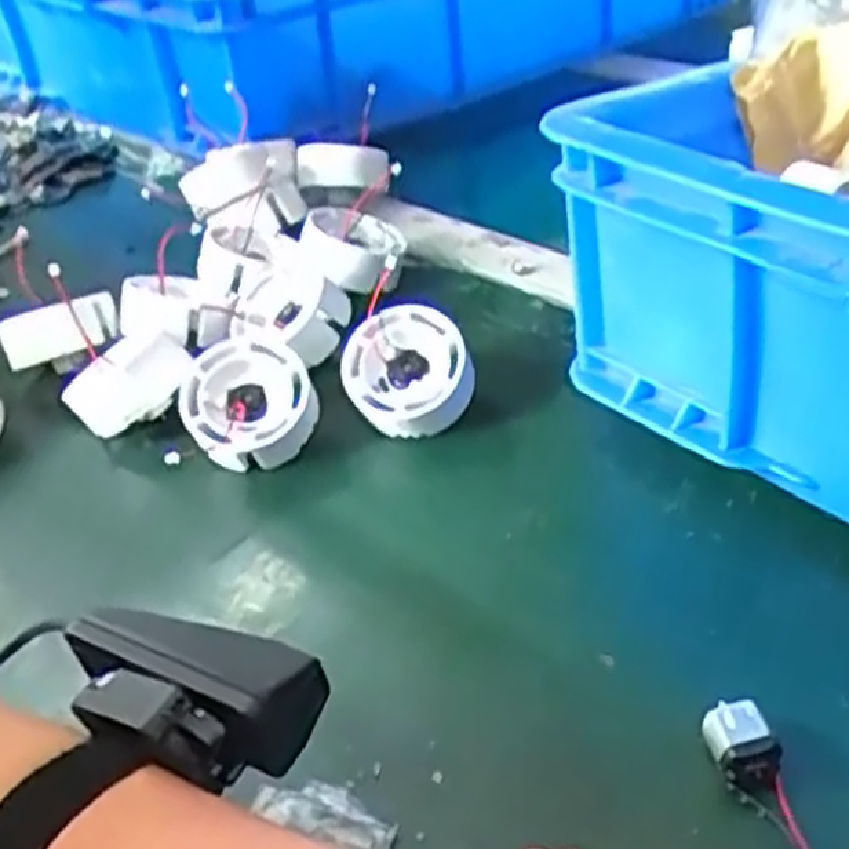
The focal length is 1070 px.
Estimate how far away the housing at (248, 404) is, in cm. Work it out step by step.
Endpoints: (177, 406), (320, 406)
Physical size ≈ 6.2 cm
Apparent size = 320 − 177 = 143 px
Distance from the camera = focal length × physical size / apparent size = 1070 × 6.2 / 143 = 46.4 cm
